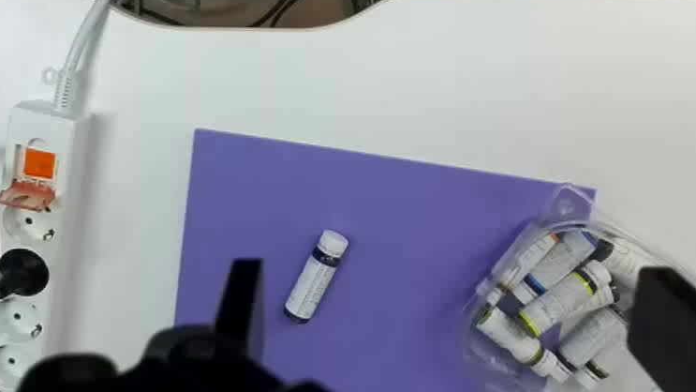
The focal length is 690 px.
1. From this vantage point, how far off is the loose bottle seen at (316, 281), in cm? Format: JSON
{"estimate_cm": 55.1}
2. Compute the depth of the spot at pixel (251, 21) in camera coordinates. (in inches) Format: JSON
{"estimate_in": 47.6}
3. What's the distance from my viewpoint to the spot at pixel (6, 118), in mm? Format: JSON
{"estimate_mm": 528}
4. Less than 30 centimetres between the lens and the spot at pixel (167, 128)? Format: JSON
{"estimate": false}
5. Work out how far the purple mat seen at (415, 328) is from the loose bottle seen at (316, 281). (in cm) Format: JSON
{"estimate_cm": 10.4}
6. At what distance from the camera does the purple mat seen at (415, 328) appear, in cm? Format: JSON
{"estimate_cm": 59.3}
